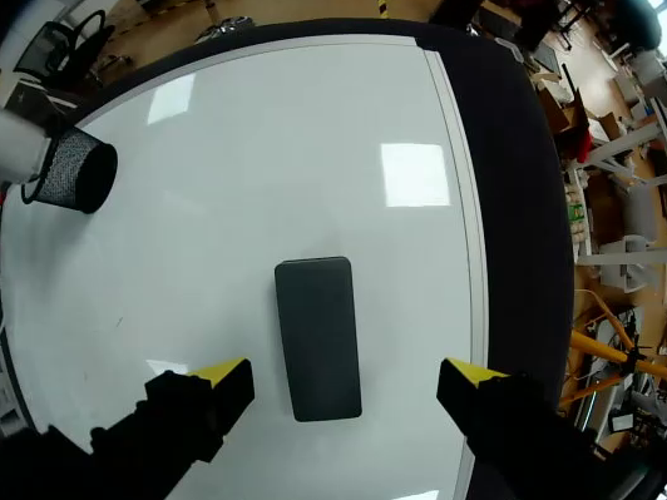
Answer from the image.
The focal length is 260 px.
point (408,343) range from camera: 7.6 inches
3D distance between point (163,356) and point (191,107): 9.4 inches
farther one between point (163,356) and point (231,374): Point (163,356)
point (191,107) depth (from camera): 8.1 inches
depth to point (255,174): 7.9 inches
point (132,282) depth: 7.7 inches
